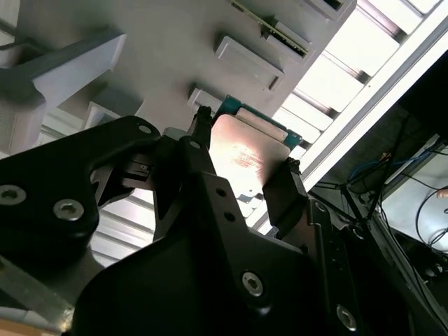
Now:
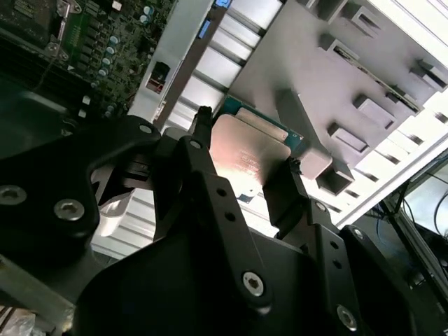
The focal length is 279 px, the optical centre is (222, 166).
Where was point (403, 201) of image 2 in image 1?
[379, 205]
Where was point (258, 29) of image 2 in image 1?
out of view
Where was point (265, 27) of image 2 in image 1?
out of view
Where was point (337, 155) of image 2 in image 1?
hidden
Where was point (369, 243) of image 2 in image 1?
on the gripper
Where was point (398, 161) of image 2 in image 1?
[309, 144]
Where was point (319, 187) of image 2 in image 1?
hidden
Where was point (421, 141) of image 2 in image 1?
[337, 113]
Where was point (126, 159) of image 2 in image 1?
on the gripper
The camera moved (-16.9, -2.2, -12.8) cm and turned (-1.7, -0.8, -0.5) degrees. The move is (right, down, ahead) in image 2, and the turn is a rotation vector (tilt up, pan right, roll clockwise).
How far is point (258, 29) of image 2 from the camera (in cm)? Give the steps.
In image 1: out of view, so can't triangulate
Estimated depth ≈ 30.9 cm
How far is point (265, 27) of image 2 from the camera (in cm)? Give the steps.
In image 1: out of view, so can't triangulate
Estimated depth ≈ 30.7 cm
